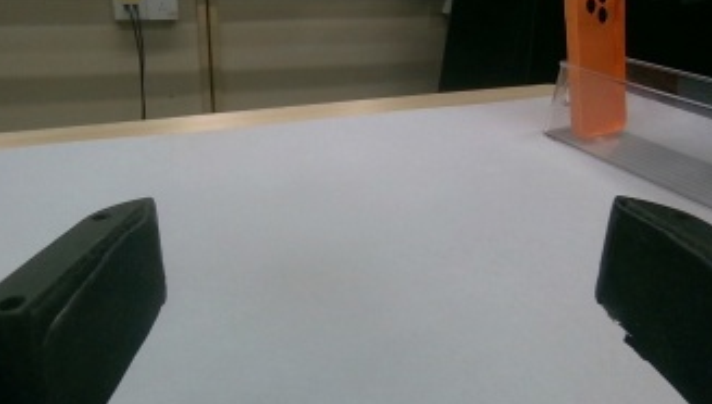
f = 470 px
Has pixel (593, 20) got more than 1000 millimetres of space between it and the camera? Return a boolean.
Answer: false
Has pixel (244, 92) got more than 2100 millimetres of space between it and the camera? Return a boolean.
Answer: false
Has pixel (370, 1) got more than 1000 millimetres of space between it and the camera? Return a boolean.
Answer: true
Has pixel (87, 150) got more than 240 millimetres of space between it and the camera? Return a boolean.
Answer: true
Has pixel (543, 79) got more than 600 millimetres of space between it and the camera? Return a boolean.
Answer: true
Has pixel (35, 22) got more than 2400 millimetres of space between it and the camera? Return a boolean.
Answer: false
